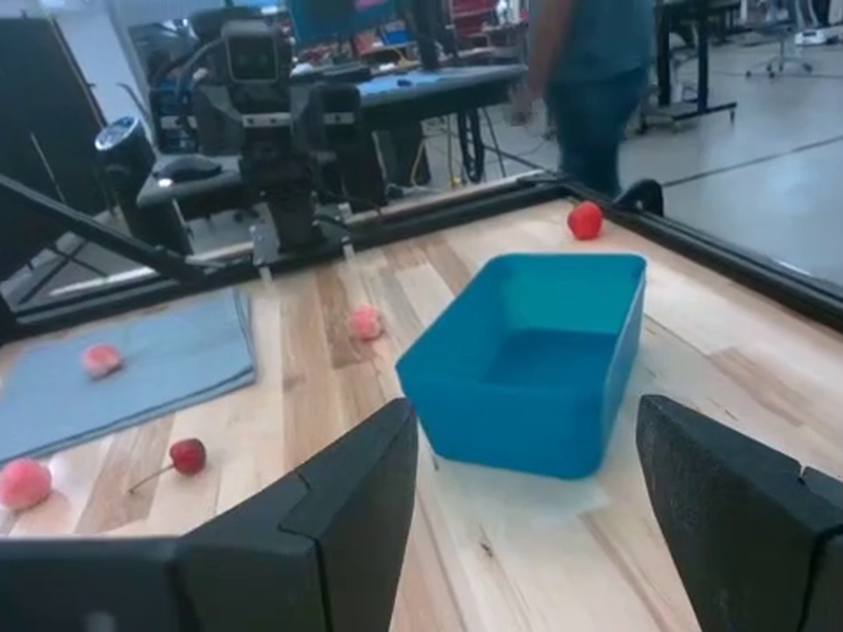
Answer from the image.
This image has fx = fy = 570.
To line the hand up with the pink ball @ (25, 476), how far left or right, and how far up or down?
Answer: left: 0.316 metres, down: 0.179 metres
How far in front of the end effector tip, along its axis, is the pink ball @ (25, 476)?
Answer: approximately 0.223 metres
